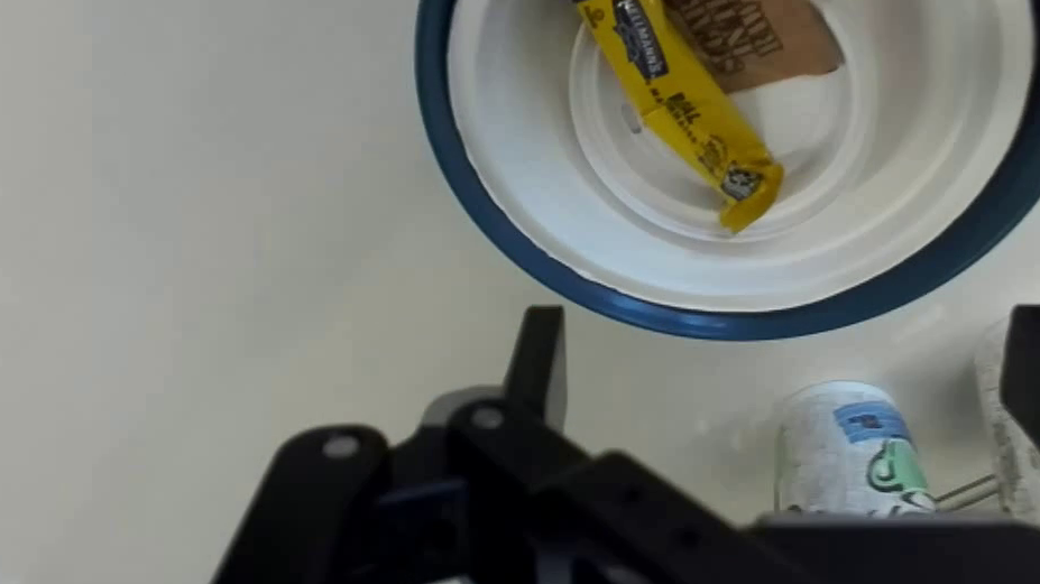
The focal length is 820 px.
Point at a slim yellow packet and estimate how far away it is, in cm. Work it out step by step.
Pixel: (679, 92)
Endpoints: (636, 110), (704, 65)
Size in the image = sqrt((704 - 636)**2 + (110 - 65)**2) = 82 px
Physical size ~ 2.4 cm
Distance = focal length * physical size / size in the image = 820 * 2.4 / 82 = 24.0 cm
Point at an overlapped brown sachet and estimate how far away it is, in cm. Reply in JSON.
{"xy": [757, 0], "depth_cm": 22.8}
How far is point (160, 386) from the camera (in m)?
0.421
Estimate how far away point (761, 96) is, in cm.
26.0
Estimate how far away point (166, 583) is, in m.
0.568
